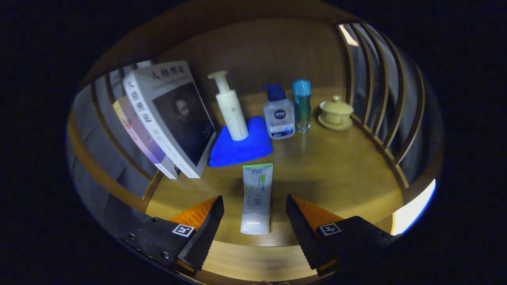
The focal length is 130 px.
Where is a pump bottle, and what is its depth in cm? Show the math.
Pixel: (231, 109)
Endpoints: (219, 109), (239, 102)
Apparent size = √((239 − 219)² + (109 − 102)²) = 21 px
Actual size ≈ 4.3 cm
Depth = focal length × actual size / apparent size = 130 × 4.3 / 21 = 26.6 cm
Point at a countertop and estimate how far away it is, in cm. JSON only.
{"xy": [348, 174], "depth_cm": 17.9}
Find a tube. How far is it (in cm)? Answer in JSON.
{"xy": [257, 198], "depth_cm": 17.5}
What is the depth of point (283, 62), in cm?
24.7
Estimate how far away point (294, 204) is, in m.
0.119
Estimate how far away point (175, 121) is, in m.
0.191
